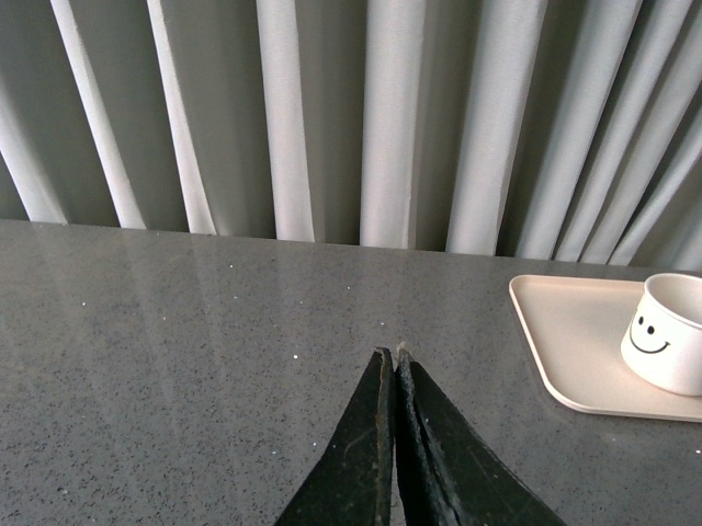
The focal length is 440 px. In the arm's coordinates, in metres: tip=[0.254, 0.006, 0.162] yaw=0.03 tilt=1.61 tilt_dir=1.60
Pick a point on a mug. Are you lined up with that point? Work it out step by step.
Mug: at (661, 342)
Spot straight below the gripper: below the picture
Error right in the picture: about 0.285 m
Error up in the picture: about 0.244 m
Picture right, in the arm's axes = (cos(yaw), sin(yaw)) = (cos(0.03), sin(0.03)) = (1.000, 0.030)
Picture up, in the arm's axes = (-sin(yaw), cos(yaw)) = (-0.030, 1.000)
Move = error right * picture right + error up * picture up = 0.285 * (1.000, 0.030) + 0.244 * (-0.030, 1.000) = (0.278, 0.253) m
Goal = tip + move = (0.254, 0.006) + (0.278, 0.253) = (0.532, 0.259) m
Length of the move = sqrt(0.278^2 + 0.253^2) = 0.376 m
Lined up (within 0.02 m)? 0.376 >= 0.02, so no
